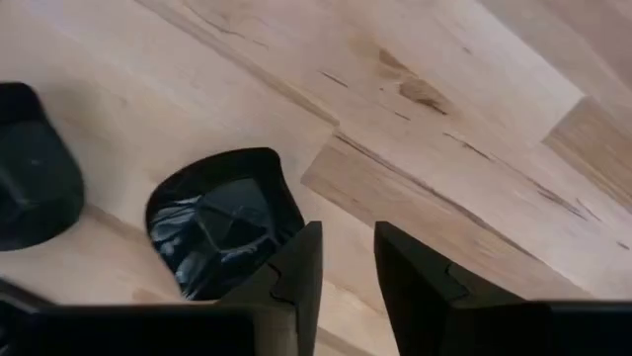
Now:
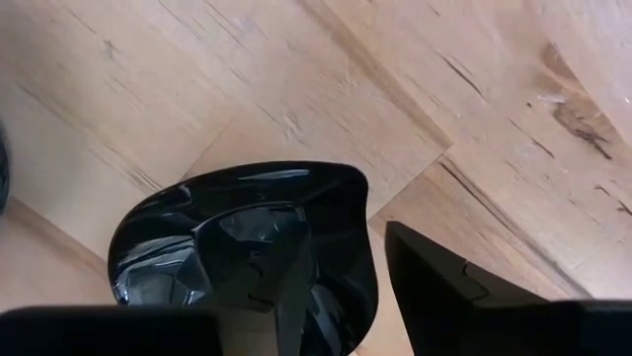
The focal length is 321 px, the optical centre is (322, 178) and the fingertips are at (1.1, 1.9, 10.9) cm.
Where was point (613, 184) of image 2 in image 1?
[455, 130]
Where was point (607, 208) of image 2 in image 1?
[456, 146]
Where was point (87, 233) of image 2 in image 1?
[131, 214]
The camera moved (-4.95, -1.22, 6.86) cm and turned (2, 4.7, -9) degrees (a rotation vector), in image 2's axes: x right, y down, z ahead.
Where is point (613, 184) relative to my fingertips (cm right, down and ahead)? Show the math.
Match in image 1: (455, 130)
Lens distortion: small
Corrected for the turn = (455, 130) rotated by (-2, -4.7, 9) degrees = (430, 161)
Parallax in x = 430 - 613 = -183 px
Pixels from centre = 430 - 322 = 108 px
Depth = (focal length · move right - pixels from centre · move ahead) / parallax = (321 · (-4.95) - 108 · 6.86) / (-183) = (-1588.95 - 740.88) / (-183) = -2329.83 / (-183) = 12.7 cm
Right of the camera ≈ 11.7 cm
Down from the camera ≈ 0.2 cm
Offset = (right, down, depth) - fingertips = (11.7, 0.2, 12.7) - (1.1, 1.9, 10.9) = (10.6, -1.7, 1.8) cm
Between the fingers? no
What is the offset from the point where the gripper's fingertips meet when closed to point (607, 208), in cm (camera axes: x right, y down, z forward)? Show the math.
Match in image 1: (456, 146)
Lens distortion: small
Corrected for the turn = (456, 146) rotated by (-2, -4.7, 9) degrees = (428, 177)
Parallax in x = 428 - 607 = -179 px
Pixels from centre = 428 - 322 = 106 px
Depth = (focal length · move right - pixels from centre · move ahead) / parallax = (321 · (-4.95) - 106 · 6.86) / (-179) = (-1588.95 - 727.16) / (-179) = -2316.11 / (-179) = 12.9 cm
Right of the camera ≈ 11.6 cm
Down from the camera ≈ 1.2 cm
Offset = (right, down, depth) - fingertips = (11.6, 1.2, 12.9) - (1.1, 1.9, 10.9) = (10.5, -0.7, 2.0) cm
Between the fingers? no
